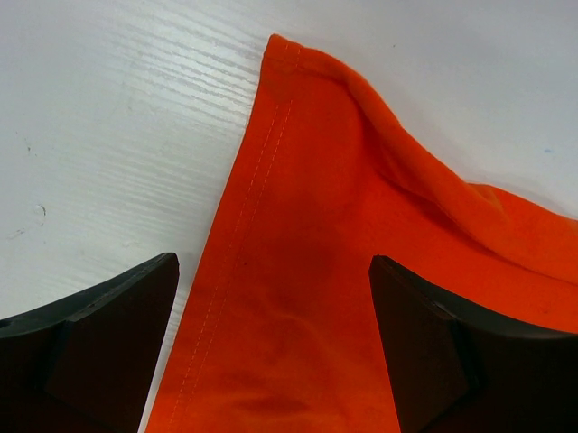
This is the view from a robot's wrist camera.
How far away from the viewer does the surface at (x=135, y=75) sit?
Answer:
The depth is 156 mm.
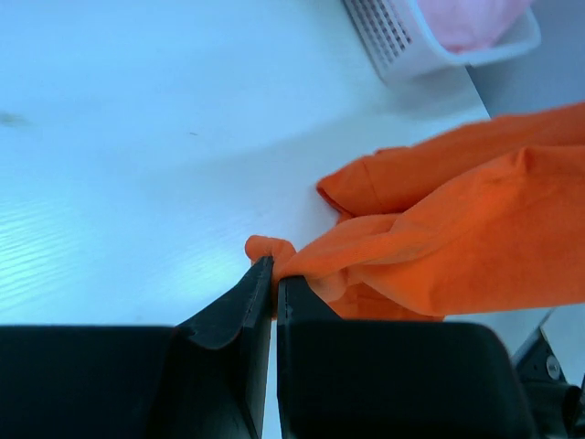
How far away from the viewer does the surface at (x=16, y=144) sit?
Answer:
The depth is 261 mm.
